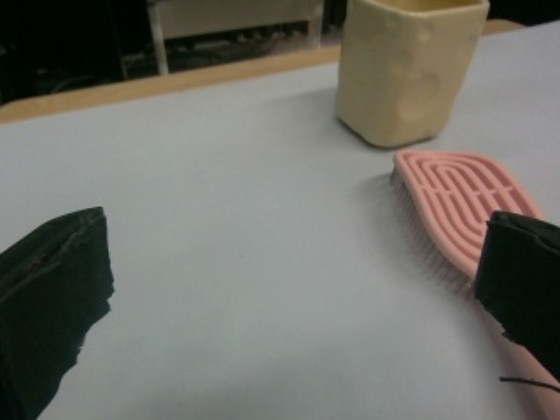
How far is pixel (149, 266) from me, looking through this camera? (Unit: cm) Reply in plain English.
Answer:
Depth: 23.4 cm.
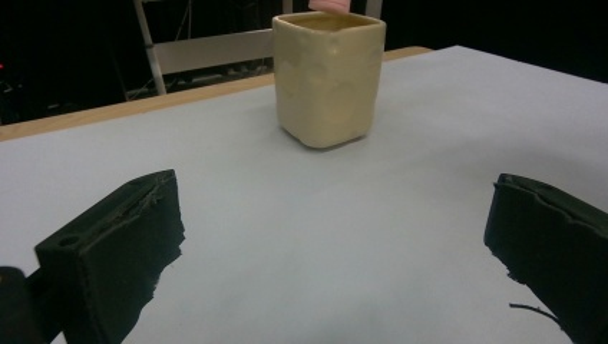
How far is pixel (274, 215) from me, looking through this camera? (Unit: cm) Reply in plain English.
Answer:
Depth: 23.5 cm.
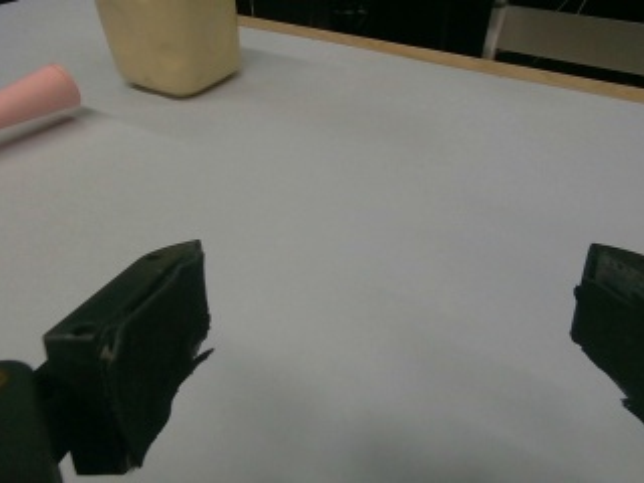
How far is pixel (345, 157) from me, looking through this camera? (Unit: cm) Reply in plain English.
Answer:
Depth: 28.5 cm.
